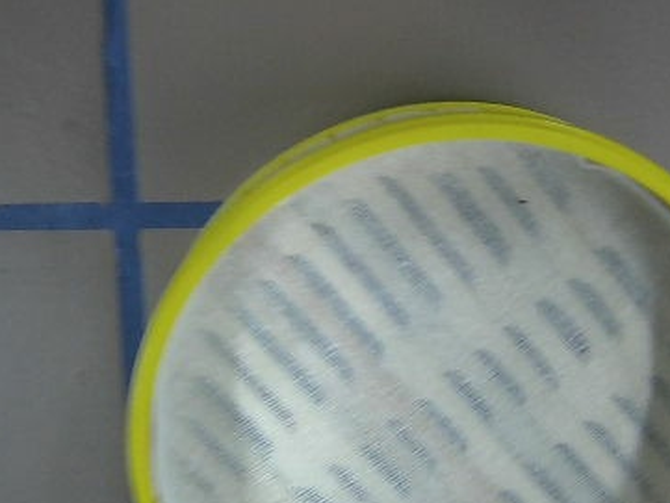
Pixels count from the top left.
How long would a straight line from pixel (494,41) to pixel (641,303) be, in inches?
4.2 inches.
Camera-to-pixel (477,297) range, in inches?
12.1 inches.
What's the distance from my viewpoint to pixel (416,203), in inches?
11.7 inches.
How far back from the lens is pixel (641,303), in inches?
12.2 inches.
I'd like the distance from the camera to pixel (310,30). Use inches.
12.2 inches.
Estimate how far pixel (477,297) lies from pixel (218,41) in the physical scene. Use inches.
5.1 inches.
So how far away from us is pixel (494,41) in this picture, in inches?
12.3 inches.
